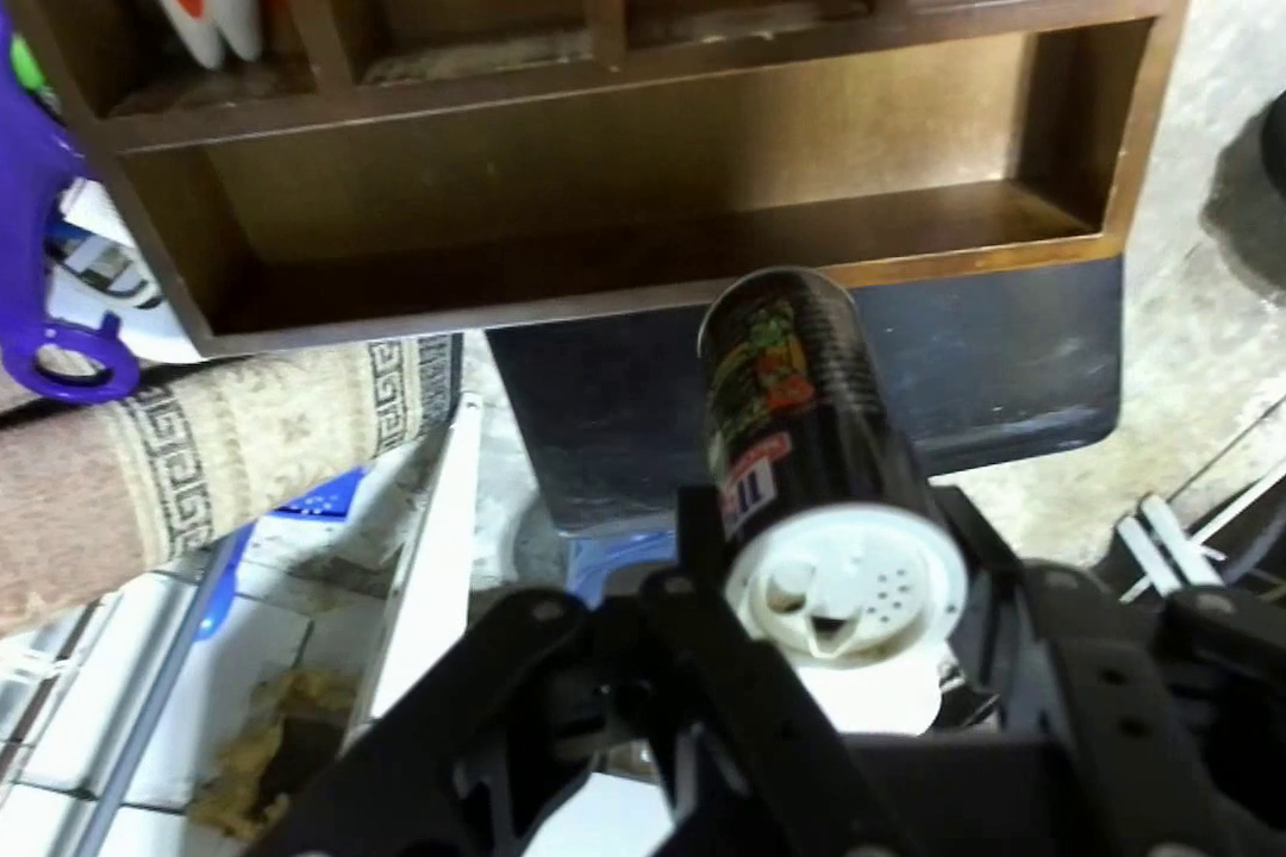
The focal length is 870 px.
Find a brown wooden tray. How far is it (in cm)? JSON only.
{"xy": [475, 162], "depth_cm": 28.0}
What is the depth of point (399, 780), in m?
0.088
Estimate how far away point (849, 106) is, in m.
0.270
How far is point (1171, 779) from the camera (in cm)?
7.9
